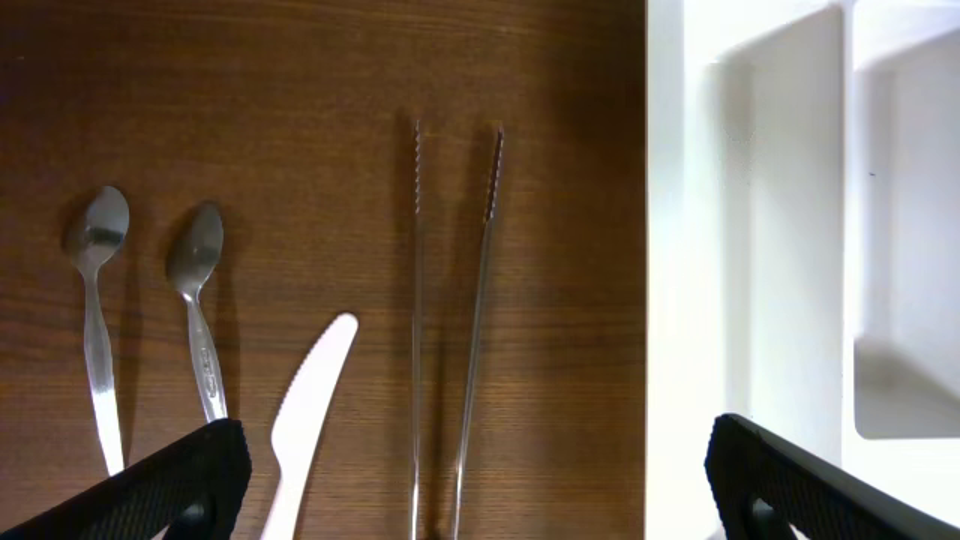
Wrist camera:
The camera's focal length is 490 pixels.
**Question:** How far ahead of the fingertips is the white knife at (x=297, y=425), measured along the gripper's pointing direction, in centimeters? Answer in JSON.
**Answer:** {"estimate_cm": 10.9}

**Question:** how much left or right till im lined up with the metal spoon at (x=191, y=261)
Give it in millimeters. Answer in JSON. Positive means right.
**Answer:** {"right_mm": -139}

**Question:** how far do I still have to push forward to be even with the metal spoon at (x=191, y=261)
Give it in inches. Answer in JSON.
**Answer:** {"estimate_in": 5.5}

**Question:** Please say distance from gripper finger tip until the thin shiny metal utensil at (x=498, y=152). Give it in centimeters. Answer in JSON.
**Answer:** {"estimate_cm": 18.0}

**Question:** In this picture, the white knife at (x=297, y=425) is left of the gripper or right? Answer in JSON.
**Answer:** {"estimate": "left"}

